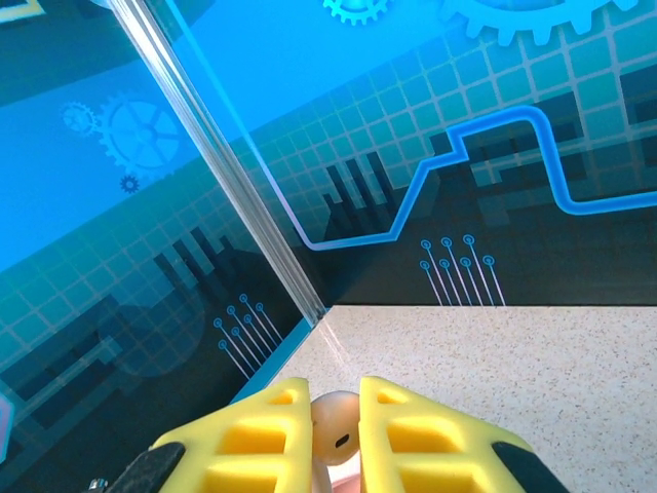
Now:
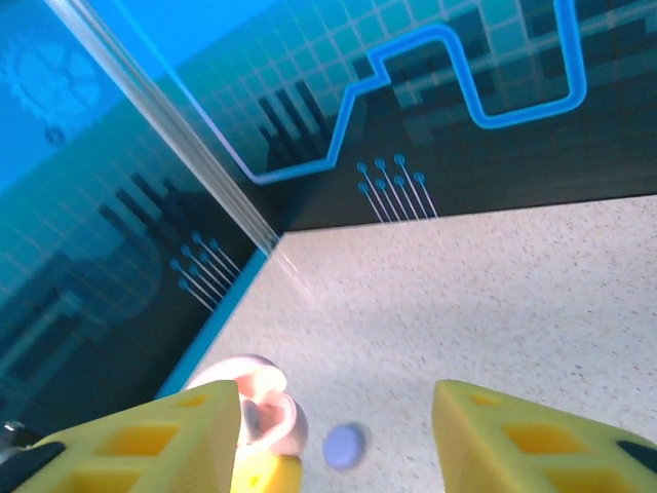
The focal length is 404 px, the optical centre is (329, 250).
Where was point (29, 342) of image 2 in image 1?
[59, 386]
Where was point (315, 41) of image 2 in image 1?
[394, 115]
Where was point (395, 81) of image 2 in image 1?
[474, 159]
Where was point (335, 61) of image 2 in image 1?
[412, 135]
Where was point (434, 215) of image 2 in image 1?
[502, 303]
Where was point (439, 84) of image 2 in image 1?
[522, 165]
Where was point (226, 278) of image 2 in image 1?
[267, 345]
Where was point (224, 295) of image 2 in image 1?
[263, 363]
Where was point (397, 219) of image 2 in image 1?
[459, 303]
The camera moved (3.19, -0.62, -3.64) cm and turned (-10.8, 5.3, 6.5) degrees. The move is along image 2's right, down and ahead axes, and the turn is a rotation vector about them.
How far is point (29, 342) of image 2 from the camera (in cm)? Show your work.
In image 1: (59, 386)
Lens distortion: small
Without the rotation = (59, 386) rotated by (10.8, -5.3, -6.5) degrees = (31, 343)
Shift in x = 31 - 29 = 2 px, too small to triangulate
Depth by eye ≈ 61.3 cm
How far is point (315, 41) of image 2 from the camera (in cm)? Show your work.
In image 1: (394, 115)
Lens distortion: small
Without the rotation = (394, 115) rotated by (10.8, -5.3, -6.5) degrees = (339, 20)
Shift in x = 339 - 315 = 24 px
Pixels from centre = 339 - 329 = 10 px
Depth = (focal length · move right - pixels from centre · move ahead) / shift = (404 · 3.19 - 10 · (-3.64)) / 24 = (1288.76 - (-36.4)) / 24 = 1325.16 / 24 = 55.2 cm
